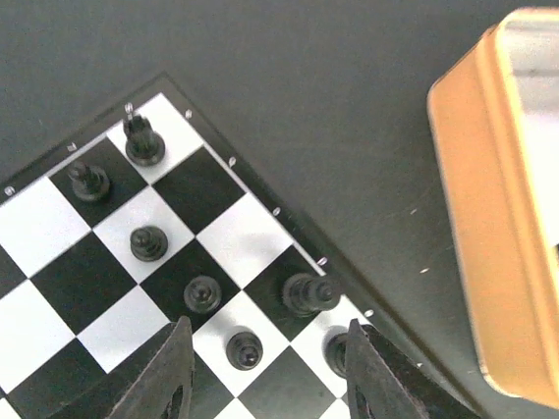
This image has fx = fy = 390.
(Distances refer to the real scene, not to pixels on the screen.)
Measured point to point, point <340, 109> and point <16, 152> are 0.168 metres apart.
The Euclidean distance from point <409, 208> to point <425, 289> measures 0.044 metres.
Point <425, 289> has a depth from the camera of 0.202 metres.
From the lens, point <468, 60> is about 0.187 metres away.
Point <245, 29> sits 0.219 metres from the camera.
The depth at point <409, 208> is 0.211 metres.
Between point <16, 152> and point <340, 109>, the nearer to the camera turns out to be point <16, 152>.
The z-distance from the camera to point <395, 53> is 0.234 metres.
